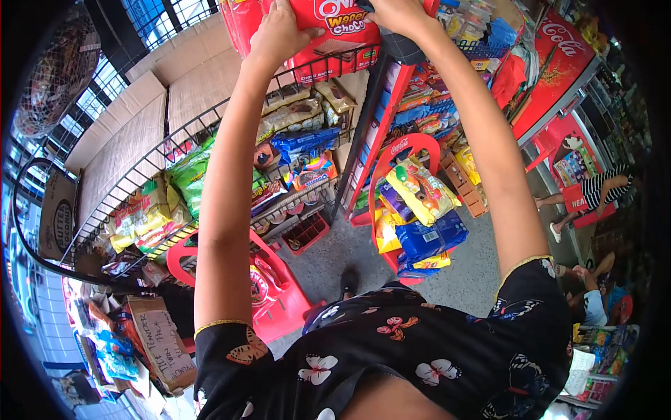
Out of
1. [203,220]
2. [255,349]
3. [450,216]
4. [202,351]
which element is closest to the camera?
[202,351]

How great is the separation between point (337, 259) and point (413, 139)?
0.904 meters

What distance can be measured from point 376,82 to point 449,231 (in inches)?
20.51

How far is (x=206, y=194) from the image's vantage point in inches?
8.19

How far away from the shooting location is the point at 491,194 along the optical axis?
21.8 centimetres

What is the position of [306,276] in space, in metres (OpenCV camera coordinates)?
(-0.173, 0.442, 1.337)

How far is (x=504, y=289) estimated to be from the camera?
0.522 feet

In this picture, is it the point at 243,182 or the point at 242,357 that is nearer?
the point at 242,357

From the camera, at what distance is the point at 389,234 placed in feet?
2.897

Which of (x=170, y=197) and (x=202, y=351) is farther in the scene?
(x=170, y=197)

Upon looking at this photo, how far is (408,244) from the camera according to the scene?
0.650 meters

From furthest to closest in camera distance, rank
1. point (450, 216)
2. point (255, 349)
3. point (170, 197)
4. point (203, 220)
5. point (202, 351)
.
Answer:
1. point (450, 216)
2. point (170, 197)
3. point (203, 220)
4. point (255, 349)
5. point (202, 351)

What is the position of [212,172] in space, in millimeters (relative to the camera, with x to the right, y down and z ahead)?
(-129, -39, 204)

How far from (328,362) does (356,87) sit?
54.9 cm

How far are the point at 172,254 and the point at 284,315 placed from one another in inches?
21.50

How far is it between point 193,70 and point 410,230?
80.2 cm

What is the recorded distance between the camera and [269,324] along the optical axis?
842 mm

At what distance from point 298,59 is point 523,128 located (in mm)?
1556

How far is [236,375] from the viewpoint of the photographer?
0.132m

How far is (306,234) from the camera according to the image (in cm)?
132.8

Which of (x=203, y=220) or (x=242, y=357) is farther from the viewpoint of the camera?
(x=203, y=220)

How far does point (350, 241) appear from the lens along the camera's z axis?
1396 millimetres

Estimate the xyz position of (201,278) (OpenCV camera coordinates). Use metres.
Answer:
(-0.140, 0.074, 0.188)
